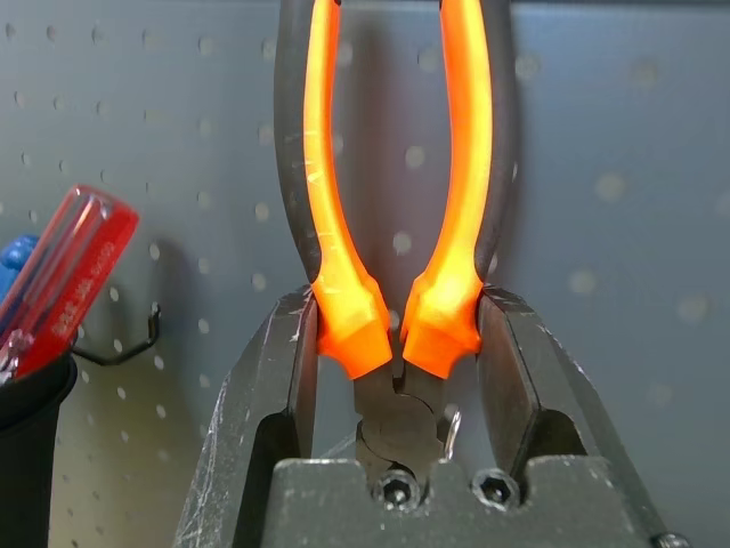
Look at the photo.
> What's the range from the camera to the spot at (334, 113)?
13.5cm.
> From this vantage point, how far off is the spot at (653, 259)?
10.9cm.
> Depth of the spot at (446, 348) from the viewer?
12.6cm.
